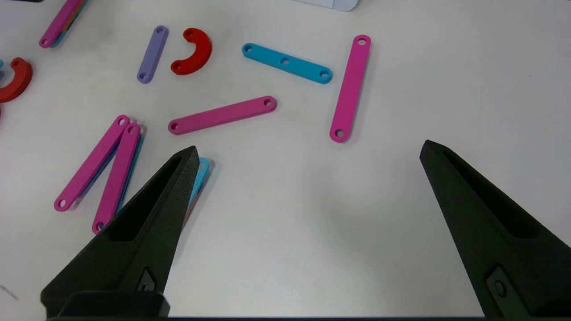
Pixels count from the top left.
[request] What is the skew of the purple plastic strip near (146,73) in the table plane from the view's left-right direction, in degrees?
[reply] 78
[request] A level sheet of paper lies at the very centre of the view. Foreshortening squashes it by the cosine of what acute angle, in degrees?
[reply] 22
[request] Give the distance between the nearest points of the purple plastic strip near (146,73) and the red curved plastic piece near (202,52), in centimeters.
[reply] 2.3
